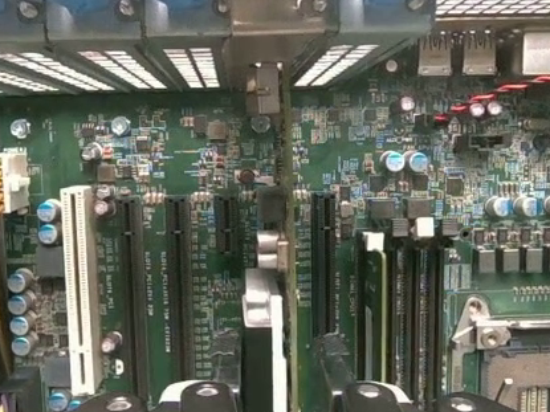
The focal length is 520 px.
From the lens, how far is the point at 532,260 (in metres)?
0.228

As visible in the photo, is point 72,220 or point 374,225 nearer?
point 72,220

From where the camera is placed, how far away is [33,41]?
10.8cm

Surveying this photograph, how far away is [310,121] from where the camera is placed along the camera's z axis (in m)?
0.221

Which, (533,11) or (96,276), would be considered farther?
(96,276)

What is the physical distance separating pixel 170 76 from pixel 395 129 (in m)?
0.103

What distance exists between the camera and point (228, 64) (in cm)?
14.7

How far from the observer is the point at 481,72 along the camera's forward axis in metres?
0.208

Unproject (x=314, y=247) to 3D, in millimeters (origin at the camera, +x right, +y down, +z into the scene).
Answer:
(17, 17, 224)

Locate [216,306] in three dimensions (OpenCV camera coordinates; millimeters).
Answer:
(-25, 44, 226)

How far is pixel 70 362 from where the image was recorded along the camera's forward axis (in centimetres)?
21.1

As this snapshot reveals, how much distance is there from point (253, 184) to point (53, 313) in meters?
0.103

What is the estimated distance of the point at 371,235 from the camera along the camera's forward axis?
0.683 feet

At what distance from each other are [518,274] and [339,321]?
0.082 m

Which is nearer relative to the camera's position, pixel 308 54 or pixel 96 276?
pixel 308 54

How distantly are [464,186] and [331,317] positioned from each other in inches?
3.16

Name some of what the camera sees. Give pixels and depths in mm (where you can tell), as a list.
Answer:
- gpu (269, 327)
- CPU socket (529, 360): 237 mm
- motherboard (186, 155): 218 mm

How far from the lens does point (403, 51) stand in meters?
0.211
